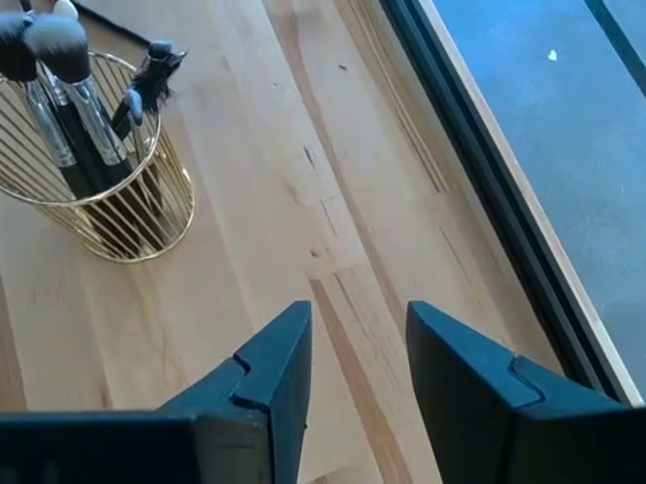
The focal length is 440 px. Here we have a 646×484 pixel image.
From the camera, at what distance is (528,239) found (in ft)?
0.991

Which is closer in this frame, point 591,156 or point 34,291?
point 34,291

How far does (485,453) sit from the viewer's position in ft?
0.220

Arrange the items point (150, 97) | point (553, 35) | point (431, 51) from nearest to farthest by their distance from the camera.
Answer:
point (150, 97) < point (431, 51) < point (553, 35)

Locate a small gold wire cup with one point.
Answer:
(88, 175)

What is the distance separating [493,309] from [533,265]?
4.1cm

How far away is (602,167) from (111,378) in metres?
1.531

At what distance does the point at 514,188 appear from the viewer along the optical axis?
313mm

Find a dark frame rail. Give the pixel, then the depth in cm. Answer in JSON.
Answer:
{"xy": [491, 202], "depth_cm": 31.3}

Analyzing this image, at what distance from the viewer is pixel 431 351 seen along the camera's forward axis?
0.087 meters

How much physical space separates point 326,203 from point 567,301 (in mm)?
173

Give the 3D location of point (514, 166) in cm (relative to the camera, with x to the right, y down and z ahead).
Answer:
(14.2, -5.7, 32.6)

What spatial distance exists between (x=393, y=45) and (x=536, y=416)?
0.347 metres

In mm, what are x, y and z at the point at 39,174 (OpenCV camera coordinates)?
(-162, -39, 248)

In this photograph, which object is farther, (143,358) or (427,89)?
(427,89)

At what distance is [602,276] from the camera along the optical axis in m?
1.263

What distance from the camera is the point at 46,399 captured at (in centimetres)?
24.8

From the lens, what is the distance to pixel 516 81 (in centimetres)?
142.4

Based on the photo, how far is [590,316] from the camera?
0.948 ft
